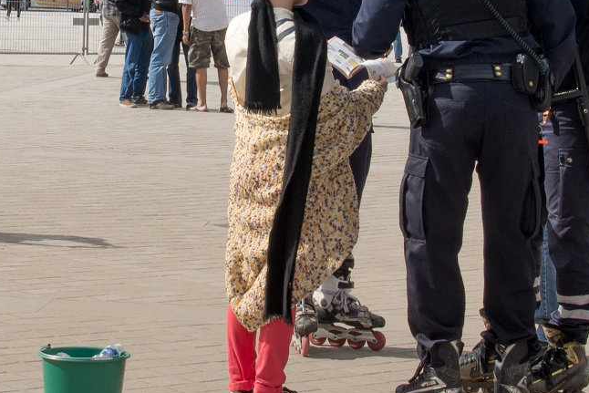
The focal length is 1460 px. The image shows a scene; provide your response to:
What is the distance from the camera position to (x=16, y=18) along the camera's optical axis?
25325 millimetres

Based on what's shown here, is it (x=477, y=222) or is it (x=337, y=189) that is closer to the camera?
(x=337, y=189)

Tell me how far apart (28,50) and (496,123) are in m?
22.0

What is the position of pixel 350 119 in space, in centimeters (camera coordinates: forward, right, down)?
(482, 19, -25)

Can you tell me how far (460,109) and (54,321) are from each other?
2.31m

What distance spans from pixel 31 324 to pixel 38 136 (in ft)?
24.5

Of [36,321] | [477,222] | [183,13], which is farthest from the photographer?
[183,13]

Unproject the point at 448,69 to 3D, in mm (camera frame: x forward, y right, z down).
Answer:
(4645, 491, -404)

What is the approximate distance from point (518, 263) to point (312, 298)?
1.38 metres

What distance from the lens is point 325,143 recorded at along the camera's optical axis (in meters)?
4.80

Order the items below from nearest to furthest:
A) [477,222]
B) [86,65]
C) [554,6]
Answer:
[554,6]
[477,222]
[86,65]

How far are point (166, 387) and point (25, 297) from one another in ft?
5.36

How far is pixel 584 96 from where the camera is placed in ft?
16.7

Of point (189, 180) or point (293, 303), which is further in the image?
point (189, 180)

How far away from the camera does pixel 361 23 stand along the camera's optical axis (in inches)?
187

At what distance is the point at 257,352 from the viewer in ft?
16.9

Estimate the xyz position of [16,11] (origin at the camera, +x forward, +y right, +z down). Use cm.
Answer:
(2555, -488, -325)

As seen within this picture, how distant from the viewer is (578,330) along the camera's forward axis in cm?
523

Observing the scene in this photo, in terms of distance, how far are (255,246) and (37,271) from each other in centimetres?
266

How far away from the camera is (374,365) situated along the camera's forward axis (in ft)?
18.7

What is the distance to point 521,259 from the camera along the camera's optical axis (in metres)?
4.80

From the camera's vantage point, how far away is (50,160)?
38.0ft

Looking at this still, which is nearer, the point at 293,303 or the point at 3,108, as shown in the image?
the point at 293,303
